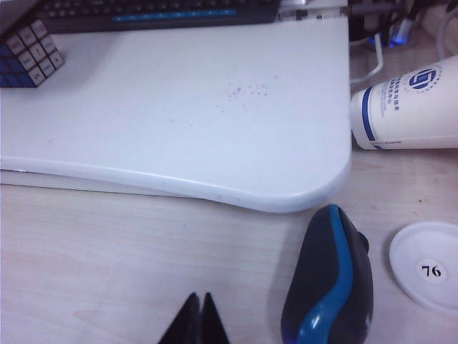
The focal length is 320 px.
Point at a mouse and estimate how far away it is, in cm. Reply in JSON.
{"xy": [330, 287], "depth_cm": 16.5}
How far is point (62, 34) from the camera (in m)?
0.492
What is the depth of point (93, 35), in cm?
46.7
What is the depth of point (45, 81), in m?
0.388
